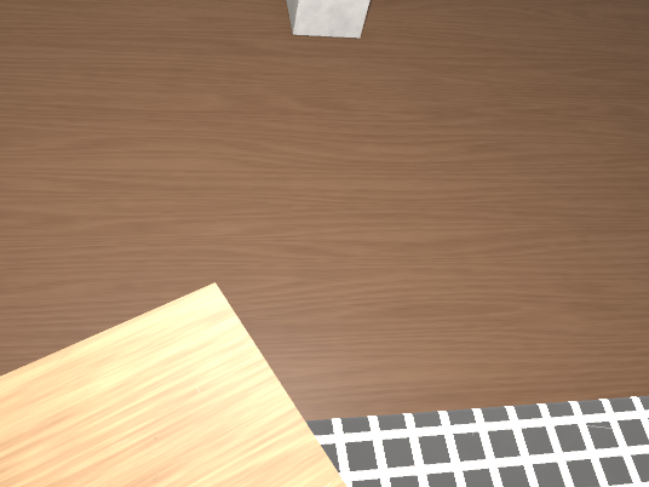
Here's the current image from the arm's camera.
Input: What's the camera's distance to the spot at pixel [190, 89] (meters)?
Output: roughly 1.442 m
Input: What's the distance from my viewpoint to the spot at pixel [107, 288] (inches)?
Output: roughly 44.7 in
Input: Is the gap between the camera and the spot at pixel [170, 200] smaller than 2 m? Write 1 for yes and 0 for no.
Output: 1
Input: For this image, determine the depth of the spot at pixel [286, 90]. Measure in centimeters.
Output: roughly 149.2 cm
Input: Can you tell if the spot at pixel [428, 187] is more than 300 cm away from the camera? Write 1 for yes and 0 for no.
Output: 0
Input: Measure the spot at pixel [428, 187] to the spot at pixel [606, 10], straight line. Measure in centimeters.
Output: roughly 91.0 cm
